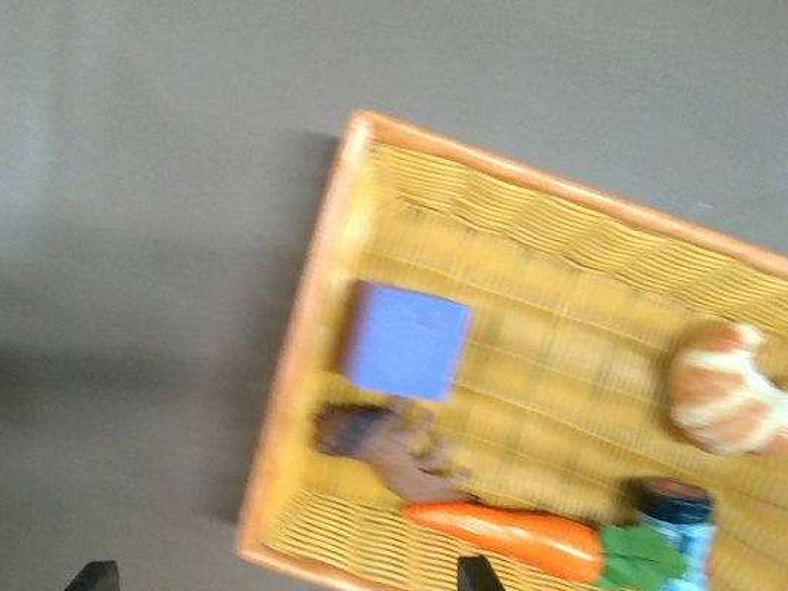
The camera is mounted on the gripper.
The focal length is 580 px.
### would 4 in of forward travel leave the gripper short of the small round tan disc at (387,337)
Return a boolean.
The camera can't see the small round tan disc from here.

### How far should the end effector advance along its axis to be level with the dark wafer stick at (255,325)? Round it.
I can't see the dark wafer stick here.

